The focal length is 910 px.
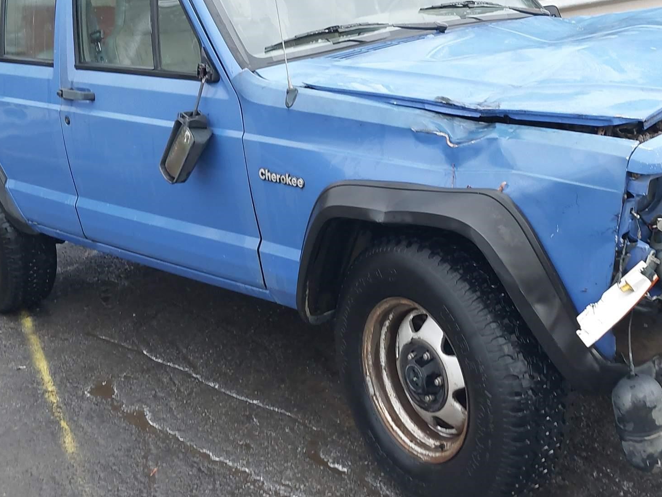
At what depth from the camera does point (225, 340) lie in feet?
14.6

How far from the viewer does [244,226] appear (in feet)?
11.1

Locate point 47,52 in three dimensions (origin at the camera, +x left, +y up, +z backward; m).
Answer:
(1.28, 0.89, -4.15)

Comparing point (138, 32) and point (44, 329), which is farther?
point (44, 329)

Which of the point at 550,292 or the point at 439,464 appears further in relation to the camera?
the point at 439,464

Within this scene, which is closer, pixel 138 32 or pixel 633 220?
pixel 633 220

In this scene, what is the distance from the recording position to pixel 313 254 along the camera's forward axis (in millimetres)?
3050

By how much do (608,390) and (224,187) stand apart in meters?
1.58

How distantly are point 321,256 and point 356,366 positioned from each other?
1.27 feet

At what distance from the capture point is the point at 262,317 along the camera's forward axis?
4.63m

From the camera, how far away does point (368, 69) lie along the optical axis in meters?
3.02

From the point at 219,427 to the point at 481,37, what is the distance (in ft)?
6.08

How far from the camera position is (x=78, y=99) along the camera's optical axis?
154 inches

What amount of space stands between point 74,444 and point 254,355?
894 mm

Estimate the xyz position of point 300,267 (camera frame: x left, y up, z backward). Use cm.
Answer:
(10, -6, -310)

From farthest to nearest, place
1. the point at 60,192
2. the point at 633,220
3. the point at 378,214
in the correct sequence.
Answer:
the point at 60,192
the point at 378,214
the point at 633,220

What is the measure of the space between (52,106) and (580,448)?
8.73 ft

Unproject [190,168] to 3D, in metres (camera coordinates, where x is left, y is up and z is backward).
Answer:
(0.51, 0.29, -3.35)

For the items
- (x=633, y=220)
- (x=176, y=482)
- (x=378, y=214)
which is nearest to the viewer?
(x=633, y=220)

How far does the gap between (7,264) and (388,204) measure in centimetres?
277

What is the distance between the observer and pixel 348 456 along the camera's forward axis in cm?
339

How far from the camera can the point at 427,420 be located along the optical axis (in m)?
3.04

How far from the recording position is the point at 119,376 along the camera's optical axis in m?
4.25
